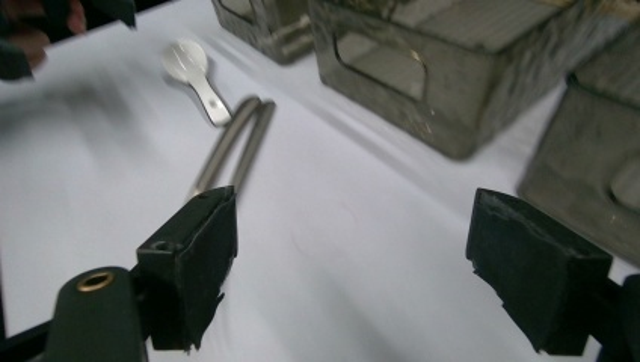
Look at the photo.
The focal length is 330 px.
In this photo, of the point at [317, 290] and the point at [299, 80], the more distant one is the point at [299, 80].
A string stretched from the point at [406, 319] to the point at [50, 297] would measure 201 mm.
In camera coordinates, the point at [489, 331] has a depth of 142 mm.
Measured from the camera, the point at [406, 319] is 151 mm away.
